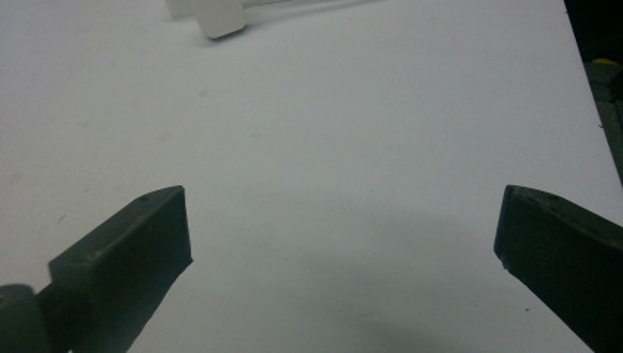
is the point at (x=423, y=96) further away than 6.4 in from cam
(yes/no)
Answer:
Yes
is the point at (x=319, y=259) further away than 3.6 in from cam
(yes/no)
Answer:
Yes
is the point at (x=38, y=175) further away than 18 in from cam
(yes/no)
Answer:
No
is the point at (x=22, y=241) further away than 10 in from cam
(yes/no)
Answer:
No
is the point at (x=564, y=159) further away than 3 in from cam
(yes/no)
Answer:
Yes
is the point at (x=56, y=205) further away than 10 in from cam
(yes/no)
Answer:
No
